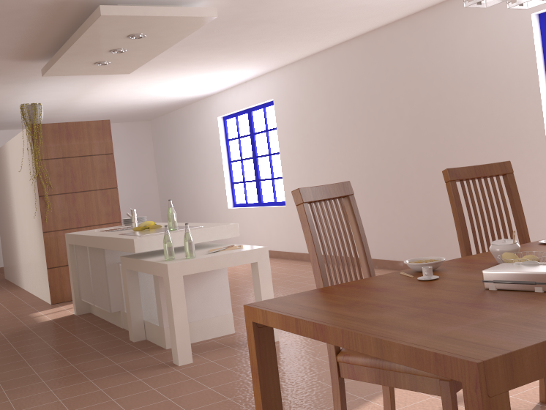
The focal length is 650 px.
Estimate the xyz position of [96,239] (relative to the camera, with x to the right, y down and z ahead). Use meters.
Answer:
(-1.46, 0.28, 5.31)

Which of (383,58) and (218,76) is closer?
(383,58)

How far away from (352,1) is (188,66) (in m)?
2.56

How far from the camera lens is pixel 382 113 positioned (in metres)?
6.76

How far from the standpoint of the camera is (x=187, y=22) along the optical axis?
486 centimetres

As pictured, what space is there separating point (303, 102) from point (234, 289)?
2569 millimetres

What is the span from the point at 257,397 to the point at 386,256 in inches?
204

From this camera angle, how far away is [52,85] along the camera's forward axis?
24.6 feet

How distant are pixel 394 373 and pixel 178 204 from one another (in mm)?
9956

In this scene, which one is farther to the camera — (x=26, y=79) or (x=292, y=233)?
(x=292, y=233)

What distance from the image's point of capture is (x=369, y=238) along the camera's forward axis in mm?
7212

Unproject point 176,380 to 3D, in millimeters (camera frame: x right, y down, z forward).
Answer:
(-567, 1021, 3807)

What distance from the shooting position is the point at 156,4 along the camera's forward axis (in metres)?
4.77

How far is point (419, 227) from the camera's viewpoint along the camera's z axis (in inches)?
256

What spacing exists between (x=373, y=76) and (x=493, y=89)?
5.08 ft

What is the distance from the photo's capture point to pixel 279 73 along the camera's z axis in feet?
27.4

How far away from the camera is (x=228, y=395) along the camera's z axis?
3441 mm

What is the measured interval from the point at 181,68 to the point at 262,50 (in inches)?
42.1

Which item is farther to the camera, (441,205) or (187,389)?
(441,205)

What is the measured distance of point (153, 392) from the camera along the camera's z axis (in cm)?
362

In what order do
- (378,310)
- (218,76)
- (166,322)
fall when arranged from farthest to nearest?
(218,76)
(166,322)
(378,310)

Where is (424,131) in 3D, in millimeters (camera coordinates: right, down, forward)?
(1445, -707, 6285)

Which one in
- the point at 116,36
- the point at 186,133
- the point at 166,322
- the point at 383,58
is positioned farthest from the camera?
the point at 186,133
